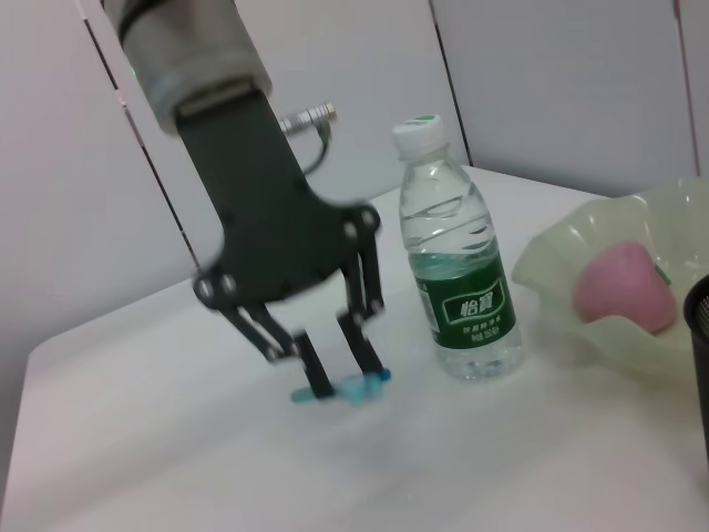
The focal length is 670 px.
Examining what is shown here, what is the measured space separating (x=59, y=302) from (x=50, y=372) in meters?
0.131

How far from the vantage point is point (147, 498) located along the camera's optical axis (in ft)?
1.500

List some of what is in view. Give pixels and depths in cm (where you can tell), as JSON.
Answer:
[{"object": "peach", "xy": [623, 286], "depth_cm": 43.5}, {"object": "water bottle", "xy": [460, 267]}, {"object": "pale fruit plate", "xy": [554, 267], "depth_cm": 48.9}]

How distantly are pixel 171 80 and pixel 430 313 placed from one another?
232 mm

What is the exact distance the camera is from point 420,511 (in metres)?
0.371

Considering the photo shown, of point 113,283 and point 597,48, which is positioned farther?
point 113,283

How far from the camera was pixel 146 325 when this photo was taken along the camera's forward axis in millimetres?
747

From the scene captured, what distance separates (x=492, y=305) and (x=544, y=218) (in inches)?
10.81

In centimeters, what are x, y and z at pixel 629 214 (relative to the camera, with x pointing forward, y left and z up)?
(52.0, -20.6, 4.1)

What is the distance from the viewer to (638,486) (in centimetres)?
34.2

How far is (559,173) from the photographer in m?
0.773

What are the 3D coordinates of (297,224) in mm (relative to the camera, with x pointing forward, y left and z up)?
(308, 30, 20)

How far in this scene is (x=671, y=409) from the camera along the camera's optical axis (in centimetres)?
38.4

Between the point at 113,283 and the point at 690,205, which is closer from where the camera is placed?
the point at 690,205

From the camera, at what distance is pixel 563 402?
1.368ft

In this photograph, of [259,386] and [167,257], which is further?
[167,257]

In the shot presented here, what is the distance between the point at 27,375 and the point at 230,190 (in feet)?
1.751

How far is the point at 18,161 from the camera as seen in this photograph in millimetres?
749
